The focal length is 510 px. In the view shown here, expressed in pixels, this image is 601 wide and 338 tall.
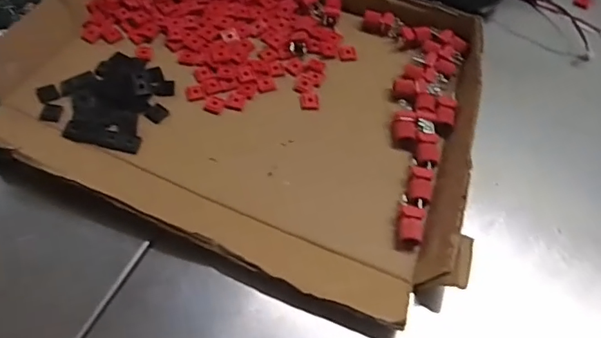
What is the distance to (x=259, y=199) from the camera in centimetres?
33.7

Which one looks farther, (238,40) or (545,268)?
(545,268)

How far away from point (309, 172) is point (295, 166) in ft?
0.03

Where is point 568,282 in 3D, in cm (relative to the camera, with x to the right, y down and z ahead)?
(24.6, 10.4, 51.6)

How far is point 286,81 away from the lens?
39.2cm

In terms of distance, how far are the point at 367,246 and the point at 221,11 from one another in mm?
229

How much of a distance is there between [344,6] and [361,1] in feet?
0.05

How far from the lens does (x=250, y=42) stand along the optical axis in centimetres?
40.7

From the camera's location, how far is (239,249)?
1.012 ft

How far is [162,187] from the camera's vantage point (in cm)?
32.6

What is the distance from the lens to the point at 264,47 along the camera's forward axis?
0.41 m

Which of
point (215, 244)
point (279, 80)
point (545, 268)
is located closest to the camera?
point (215, 244)

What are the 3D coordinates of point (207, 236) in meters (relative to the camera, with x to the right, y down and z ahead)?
(-0.058, 0.041, 0.309)

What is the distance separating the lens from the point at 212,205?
0.33 metres

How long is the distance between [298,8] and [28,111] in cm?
23.3

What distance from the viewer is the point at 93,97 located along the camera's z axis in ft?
1.16

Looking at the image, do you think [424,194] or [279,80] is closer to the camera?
[424,194]

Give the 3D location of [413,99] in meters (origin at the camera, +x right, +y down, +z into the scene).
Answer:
(0.083, -0.053, 0.387)

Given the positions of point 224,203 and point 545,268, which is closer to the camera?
point 224,203

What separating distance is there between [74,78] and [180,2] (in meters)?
0.12

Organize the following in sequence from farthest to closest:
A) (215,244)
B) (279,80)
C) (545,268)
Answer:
(545,268) > (279,80) > (215,244)

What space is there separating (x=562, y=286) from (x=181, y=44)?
0.42m

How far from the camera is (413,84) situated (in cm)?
39.1
